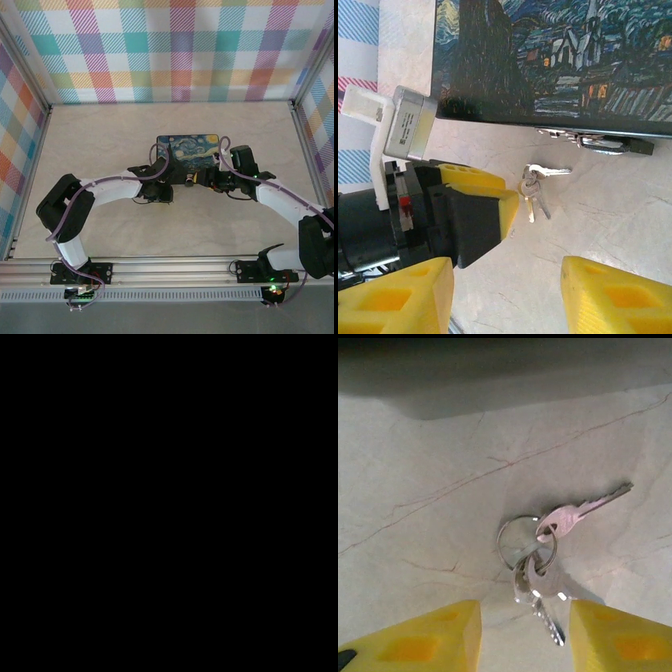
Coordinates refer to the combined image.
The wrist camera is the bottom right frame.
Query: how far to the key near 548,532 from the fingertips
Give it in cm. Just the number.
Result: 2.9
